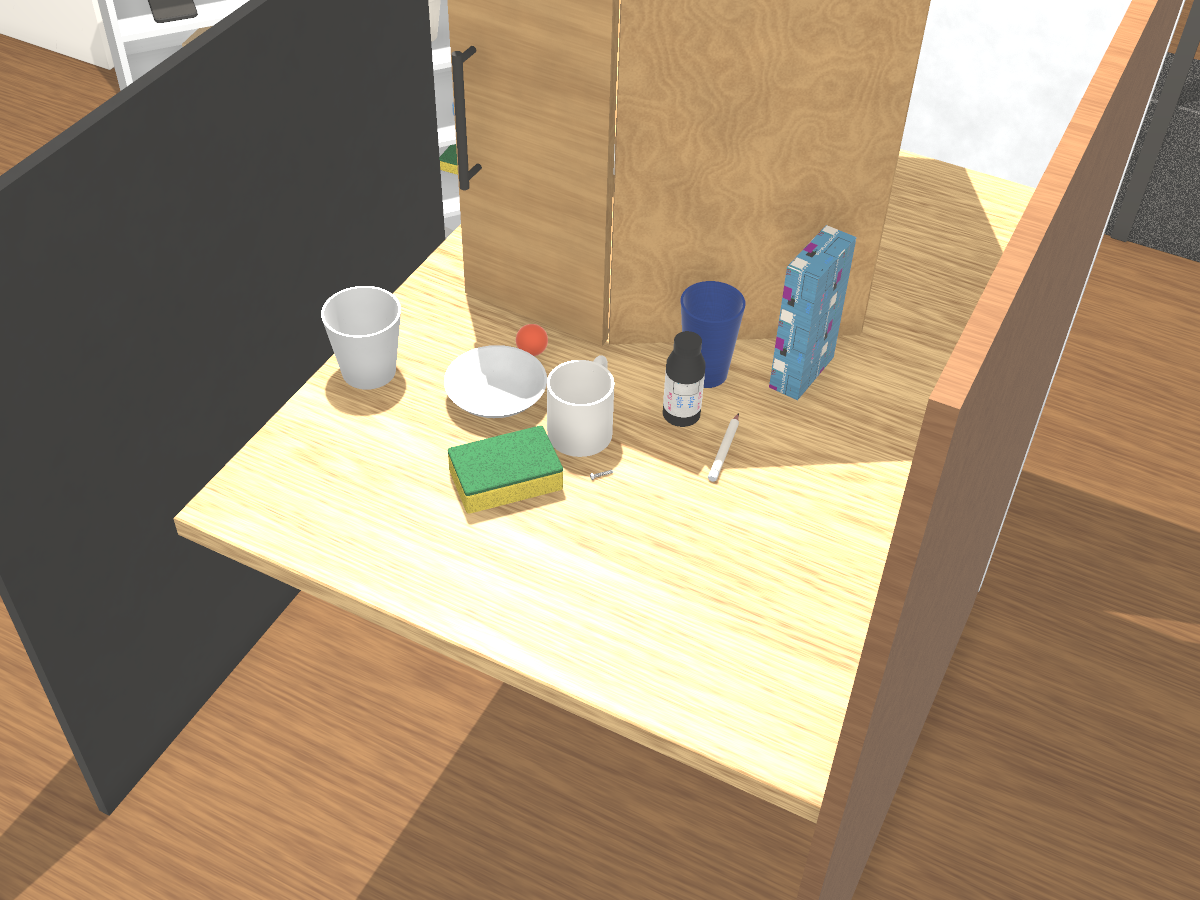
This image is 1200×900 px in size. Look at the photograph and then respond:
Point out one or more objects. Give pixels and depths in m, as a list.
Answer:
- mug (580, 420): 1.493 m
- ball (532, 339): 1.617 m

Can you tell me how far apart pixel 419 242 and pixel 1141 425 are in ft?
4.904

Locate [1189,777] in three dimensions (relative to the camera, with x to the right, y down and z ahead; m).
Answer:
(0.954, 0.530, 2.274)

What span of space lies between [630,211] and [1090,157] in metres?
0.530

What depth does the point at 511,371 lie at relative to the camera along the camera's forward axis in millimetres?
1615

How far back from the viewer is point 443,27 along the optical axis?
2.814 metres

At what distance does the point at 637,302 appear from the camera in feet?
5.311

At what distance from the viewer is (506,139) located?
1521 millimetres

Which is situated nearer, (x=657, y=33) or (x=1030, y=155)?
(x=657, y=33)

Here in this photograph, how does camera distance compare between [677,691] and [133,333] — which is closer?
[677,691]

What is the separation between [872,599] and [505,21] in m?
0.689

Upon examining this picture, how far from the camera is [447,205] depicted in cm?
298.8

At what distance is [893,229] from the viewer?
183.0cm

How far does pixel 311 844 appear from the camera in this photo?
2.158m

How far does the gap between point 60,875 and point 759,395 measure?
1.319 metres

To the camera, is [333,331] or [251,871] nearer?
[333,331]

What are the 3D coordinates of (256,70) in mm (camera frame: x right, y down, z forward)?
(-457, -505, 1868)

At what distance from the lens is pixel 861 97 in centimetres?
144.5
